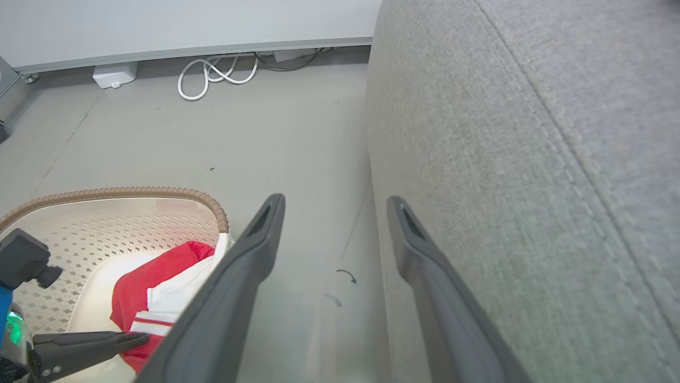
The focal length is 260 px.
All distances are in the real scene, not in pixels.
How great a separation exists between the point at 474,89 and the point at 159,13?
2.208ft

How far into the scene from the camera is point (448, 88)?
149 millimetres

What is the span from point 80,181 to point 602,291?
2.369 ft

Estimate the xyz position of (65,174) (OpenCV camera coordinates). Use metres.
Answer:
(-0.553, -0.028, 0.502)

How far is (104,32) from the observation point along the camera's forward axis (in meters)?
0.545

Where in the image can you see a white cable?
(212, 74)

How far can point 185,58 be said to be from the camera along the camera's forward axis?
0.708 meters

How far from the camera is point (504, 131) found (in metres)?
0.112

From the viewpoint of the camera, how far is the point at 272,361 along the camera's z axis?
33.6cm

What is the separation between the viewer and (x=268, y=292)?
38.1cm

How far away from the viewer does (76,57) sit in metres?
0.580

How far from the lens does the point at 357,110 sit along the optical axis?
588mm

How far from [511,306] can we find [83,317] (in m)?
0.521

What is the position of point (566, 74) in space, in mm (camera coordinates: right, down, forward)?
(95, -47, 103)

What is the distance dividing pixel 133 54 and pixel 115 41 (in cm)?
4.1

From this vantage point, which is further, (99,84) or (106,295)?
(99,84)

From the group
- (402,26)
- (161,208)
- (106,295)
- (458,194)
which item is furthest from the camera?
(106,295)

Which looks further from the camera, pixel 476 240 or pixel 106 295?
pixel 106 295
